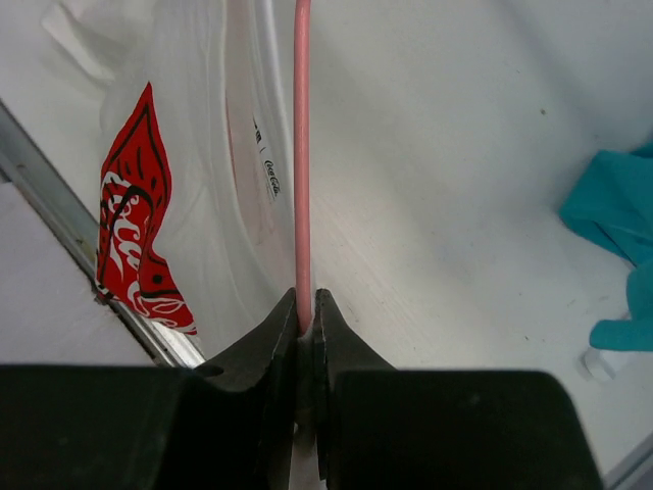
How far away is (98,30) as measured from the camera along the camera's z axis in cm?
42.2

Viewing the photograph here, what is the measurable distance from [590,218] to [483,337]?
0.552 ft

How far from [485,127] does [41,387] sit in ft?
1.645

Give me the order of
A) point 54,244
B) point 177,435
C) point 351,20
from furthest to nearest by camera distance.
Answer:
point 351,20, point 54,244, point 177,435

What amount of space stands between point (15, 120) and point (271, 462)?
50.4 cm

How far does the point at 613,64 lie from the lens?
47.8cm

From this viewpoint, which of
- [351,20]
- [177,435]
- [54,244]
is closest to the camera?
[177,435]

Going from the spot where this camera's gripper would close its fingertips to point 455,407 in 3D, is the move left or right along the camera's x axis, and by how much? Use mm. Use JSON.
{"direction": "right", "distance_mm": 17}

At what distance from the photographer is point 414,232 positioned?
45.3 cm

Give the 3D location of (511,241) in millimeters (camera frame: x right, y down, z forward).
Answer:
(215, -11, 463)

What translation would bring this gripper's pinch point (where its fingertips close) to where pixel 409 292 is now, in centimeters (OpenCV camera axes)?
(10.0, 3.0, 30.2)

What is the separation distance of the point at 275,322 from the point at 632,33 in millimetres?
607

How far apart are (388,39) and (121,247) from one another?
14.20 inches

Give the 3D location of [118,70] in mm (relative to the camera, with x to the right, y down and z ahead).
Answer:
(-222, -192, 422)

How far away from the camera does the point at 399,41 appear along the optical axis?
17.85 inches

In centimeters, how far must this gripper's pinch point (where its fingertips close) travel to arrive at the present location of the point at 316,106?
34.3

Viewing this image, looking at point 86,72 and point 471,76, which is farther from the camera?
point 471,76

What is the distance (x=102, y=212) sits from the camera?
0.374 m

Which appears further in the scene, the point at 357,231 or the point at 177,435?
the point at 357,231

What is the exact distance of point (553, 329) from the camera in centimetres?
46.7

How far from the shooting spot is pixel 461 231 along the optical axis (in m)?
0.458

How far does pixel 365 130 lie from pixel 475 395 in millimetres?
443

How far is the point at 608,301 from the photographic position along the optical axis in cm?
47.4

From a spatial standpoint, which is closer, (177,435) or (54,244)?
(177,435)

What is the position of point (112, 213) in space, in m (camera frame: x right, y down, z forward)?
(-0.193, -0.034, 0.359)

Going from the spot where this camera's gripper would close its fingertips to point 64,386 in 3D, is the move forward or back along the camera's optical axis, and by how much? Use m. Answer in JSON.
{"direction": "back", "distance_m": 0.117}

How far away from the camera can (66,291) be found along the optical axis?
414 mm
